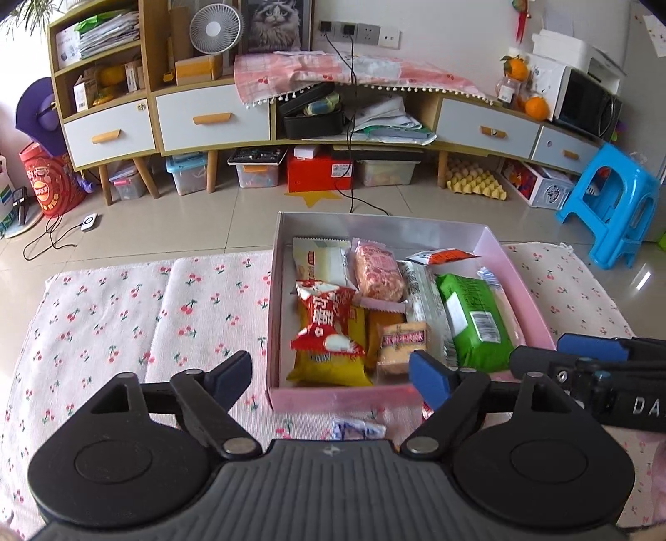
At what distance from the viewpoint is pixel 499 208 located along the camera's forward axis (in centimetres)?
109.4

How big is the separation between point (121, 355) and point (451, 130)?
1098 mm

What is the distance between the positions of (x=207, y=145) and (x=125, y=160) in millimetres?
361

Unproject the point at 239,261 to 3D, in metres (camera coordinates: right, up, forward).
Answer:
(-0.099, 0.023, 0.327)

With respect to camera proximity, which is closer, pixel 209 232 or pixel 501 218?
pixel 209 232

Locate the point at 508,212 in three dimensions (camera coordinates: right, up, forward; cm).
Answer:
(72.5, 28.9, 108.9)

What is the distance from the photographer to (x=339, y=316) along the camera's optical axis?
8.93 inches

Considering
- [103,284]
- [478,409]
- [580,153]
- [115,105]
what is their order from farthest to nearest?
1. [580,153]
2. [115,105]
3. [103,284]
4. [478,409]

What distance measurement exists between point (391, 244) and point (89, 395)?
1.162 ft

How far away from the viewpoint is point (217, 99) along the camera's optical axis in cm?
76.1

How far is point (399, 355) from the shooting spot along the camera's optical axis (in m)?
0.219

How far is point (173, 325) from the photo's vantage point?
264 millimetres

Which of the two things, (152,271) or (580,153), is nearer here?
(152,271)

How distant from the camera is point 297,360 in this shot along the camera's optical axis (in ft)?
0.748

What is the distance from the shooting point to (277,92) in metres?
0.776

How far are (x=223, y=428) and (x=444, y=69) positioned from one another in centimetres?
136.4

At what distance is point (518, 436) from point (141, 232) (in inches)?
41.96

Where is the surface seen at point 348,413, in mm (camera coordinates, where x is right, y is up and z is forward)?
(14, -99, 221)

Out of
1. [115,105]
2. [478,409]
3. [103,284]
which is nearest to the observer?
[478,409]

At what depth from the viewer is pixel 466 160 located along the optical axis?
1267 mm

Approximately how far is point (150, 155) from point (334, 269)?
99.8cm

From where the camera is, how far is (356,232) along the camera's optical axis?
0.340m
